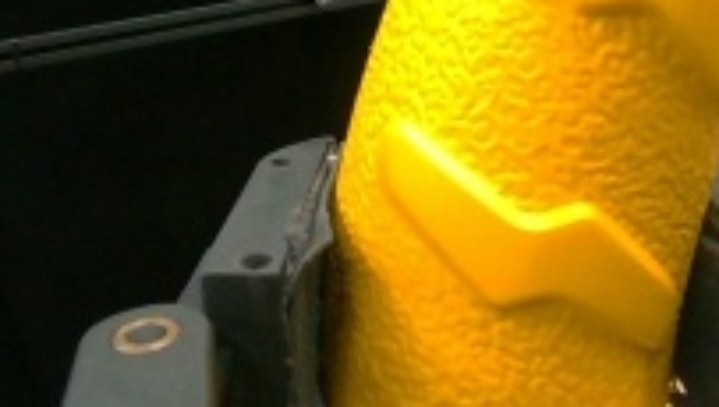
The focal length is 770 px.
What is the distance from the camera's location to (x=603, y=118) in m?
0.067

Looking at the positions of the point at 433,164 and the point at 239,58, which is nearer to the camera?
the point at 433,164

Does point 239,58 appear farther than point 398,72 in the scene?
Yes

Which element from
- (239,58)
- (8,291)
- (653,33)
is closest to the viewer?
(653,33)

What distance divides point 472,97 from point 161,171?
116.9 cm

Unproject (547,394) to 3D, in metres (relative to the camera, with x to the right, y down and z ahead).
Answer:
(0.018, 0.018, 0.074)

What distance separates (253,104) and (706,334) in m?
1.200

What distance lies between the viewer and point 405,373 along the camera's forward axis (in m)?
0.078

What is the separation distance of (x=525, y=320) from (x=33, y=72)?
110.8 centimetres

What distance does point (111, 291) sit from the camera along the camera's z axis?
46.73 inches

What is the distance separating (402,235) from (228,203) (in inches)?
47.19

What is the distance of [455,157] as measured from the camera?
0.233ft

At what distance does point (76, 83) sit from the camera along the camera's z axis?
1115mm

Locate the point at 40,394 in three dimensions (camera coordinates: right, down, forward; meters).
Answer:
(-0.450, 0.270, 1.156)

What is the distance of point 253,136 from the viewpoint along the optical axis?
1.260 meters

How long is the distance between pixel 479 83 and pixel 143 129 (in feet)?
3.793

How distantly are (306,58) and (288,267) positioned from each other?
1238 millimetres

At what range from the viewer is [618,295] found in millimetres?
71

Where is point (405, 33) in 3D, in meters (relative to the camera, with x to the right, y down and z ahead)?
(0.005, -0.017, 0.074)

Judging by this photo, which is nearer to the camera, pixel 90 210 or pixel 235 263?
pixel 235 263

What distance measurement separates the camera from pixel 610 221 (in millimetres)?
70

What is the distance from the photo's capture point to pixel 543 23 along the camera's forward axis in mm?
66

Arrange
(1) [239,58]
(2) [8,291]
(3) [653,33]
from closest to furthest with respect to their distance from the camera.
(3) [653,33], (2) [8,291], (1) [239,58]
